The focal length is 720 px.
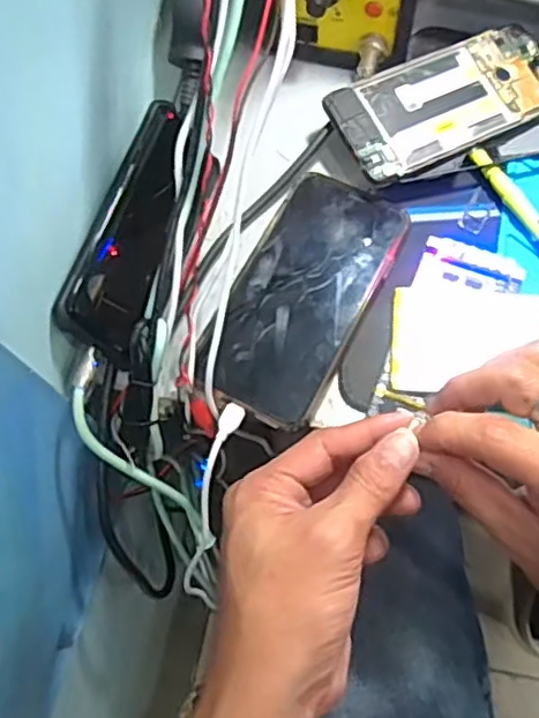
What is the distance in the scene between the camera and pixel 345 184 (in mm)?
462

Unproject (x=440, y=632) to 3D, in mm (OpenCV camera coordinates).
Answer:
(128, 202, 548)

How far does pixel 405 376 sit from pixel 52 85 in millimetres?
239

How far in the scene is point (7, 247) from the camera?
1.055 ft

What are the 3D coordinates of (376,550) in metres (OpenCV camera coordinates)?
(0.052, 0.091, 0.349)

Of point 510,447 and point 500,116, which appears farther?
point 500,116

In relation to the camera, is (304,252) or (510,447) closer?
(510,447)

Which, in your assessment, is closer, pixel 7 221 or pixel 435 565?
pixel 7 221

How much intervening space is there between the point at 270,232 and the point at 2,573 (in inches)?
9.37

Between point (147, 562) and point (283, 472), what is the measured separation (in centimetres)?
34.0

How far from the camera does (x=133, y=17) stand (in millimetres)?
399

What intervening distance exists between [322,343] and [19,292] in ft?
0.551

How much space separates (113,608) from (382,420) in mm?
329

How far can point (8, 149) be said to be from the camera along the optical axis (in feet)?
1.000

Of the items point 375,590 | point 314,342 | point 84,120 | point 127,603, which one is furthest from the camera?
point 127,603

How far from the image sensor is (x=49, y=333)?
375 mm

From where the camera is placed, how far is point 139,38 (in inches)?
16.27

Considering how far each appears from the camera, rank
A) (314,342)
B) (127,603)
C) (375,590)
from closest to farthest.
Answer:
(314,342), (375,590), (127,603)

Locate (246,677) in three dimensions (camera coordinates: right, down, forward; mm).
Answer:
(-8, 119, 283)

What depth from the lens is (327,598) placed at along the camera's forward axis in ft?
0.957

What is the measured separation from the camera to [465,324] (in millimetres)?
419

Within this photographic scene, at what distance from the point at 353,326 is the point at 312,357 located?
0.031 m

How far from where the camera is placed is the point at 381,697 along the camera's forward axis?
51.4cm
